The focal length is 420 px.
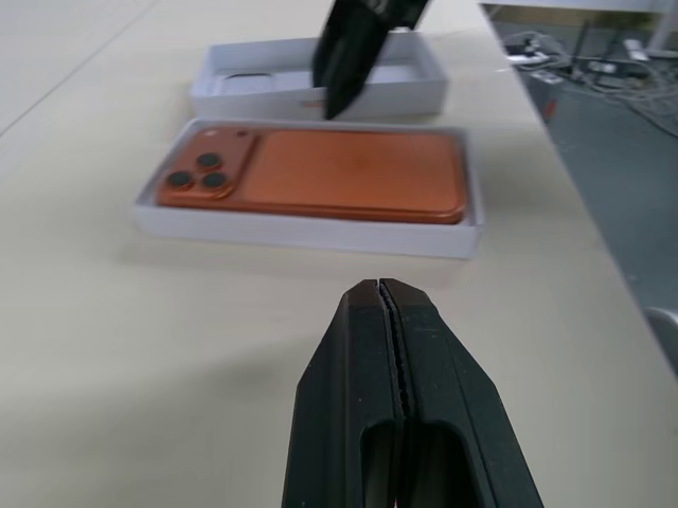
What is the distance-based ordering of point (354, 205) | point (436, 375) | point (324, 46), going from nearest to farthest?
point (436, 375) < point (354, 205) < point (324, 46)

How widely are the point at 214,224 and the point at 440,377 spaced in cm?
17.1

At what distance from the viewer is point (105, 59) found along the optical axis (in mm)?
389

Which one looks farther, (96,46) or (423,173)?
(96,46)

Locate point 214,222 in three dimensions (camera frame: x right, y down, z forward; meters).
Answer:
(-0.063, -0.017, 0.211)

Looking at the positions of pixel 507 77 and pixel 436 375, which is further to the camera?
pixel 507 77

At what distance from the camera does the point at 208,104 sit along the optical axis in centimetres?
29.3

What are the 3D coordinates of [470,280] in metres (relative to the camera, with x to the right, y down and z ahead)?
(0.061, 0.012, 0.195)

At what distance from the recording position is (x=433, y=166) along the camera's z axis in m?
0.222

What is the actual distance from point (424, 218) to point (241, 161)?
104 mm

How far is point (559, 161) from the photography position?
261 millimetres

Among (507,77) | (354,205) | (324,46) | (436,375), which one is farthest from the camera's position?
(507,77)

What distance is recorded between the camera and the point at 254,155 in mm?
235

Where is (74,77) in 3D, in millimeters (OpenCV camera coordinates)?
(-233, -157, 364)

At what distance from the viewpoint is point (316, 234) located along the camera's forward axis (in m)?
0.207

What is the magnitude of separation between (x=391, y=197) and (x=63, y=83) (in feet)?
1.088

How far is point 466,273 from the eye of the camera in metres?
0.198

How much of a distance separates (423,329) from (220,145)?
0.662 ft

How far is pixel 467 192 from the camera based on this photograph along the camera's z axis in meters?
0.213

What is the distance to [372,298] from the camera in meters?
0.080

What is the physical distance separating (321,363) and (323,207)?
14.0 centimetres
